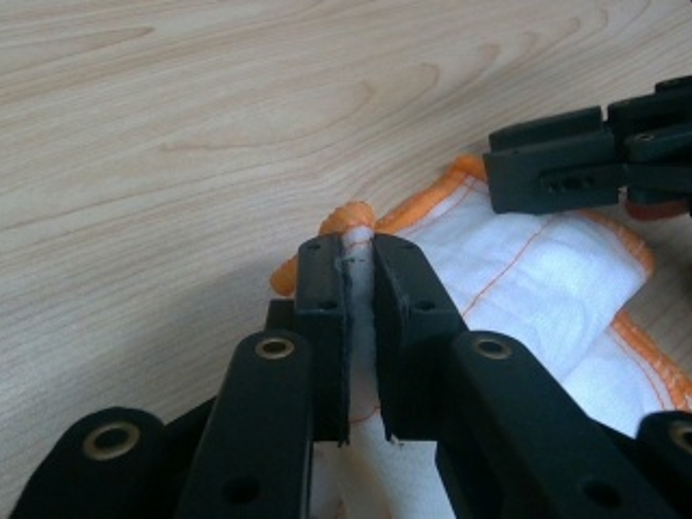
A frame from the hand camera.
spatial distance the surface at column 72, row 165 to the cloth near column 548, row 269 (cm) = 16.1
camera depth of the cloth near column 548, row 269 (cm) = 16.2
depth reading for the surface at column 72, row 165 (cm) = 14.7
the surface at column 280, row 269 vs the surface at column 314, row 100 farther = surface at column 314, row 100
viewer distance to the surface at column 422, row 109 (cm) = 21.5
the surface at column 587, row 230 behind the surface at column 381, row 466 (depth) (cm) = 8.5
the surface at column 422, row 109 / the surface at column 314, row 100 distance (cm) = 5.1
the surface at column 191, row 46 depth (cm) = 18.9
